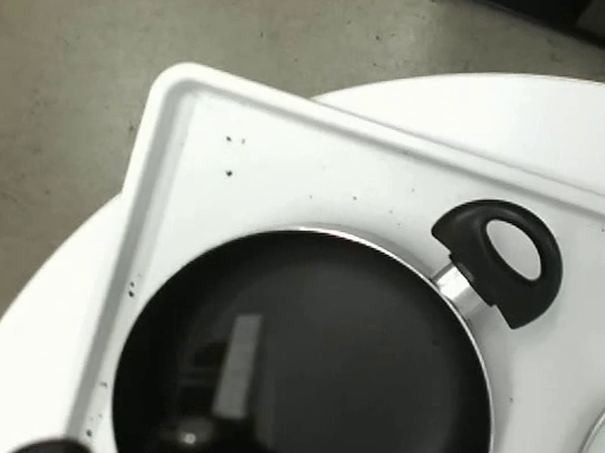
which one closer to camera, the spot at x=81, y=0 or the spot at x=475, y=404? the spot at x=475, y=404
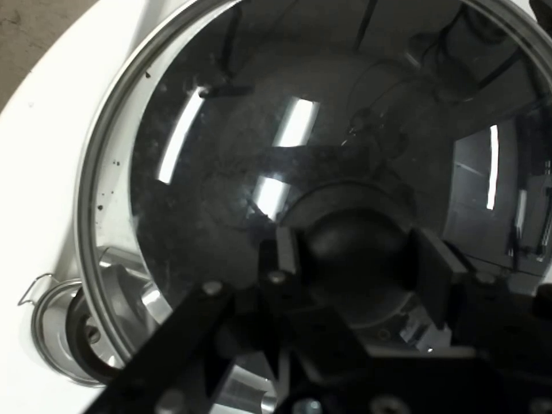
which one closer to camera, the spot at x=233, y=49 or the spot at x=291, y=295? the spot at x=291, y=295
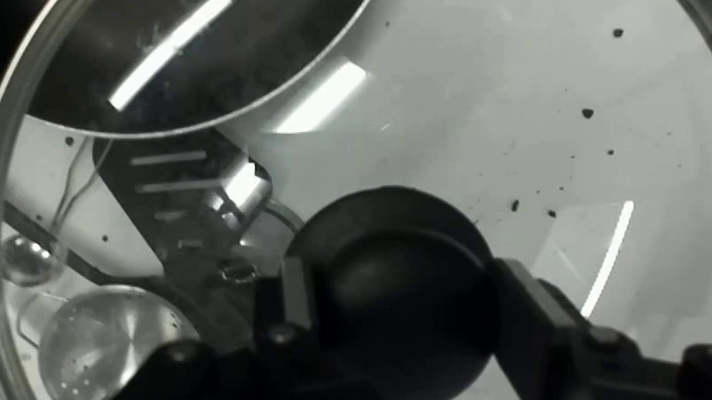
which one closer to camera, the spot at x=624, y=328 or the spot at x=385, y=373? the spot at x=385, y=373
